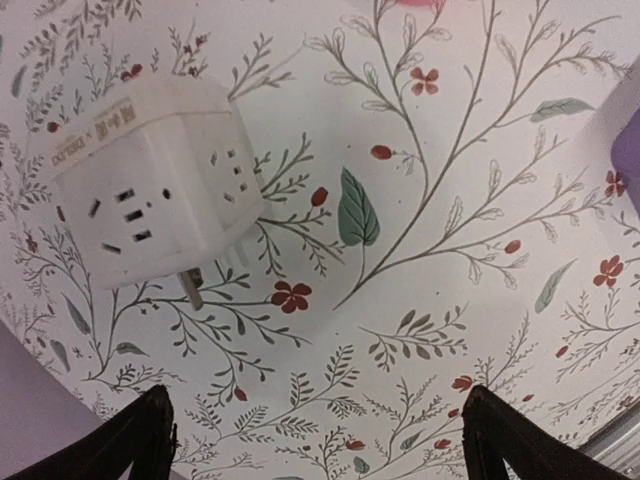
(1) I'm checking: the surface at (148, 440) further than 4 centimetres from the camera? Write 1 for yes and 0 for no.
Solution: 1
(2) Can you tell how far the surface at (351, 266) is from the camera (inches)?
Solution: 5.8 inches.
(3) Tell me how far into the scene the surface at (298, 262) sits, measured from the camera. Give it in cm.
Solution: I'd say 15.0 centimetres.
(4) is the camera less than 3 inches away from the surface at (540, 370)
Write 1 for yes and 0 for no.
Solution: 0
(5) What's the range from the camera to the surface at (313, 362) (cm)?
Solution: About 16.8 centimetres from the camera.
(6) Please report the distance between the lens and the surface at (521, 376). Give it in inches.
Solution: The surface at (521, 376) sits about 6.1 inches away.
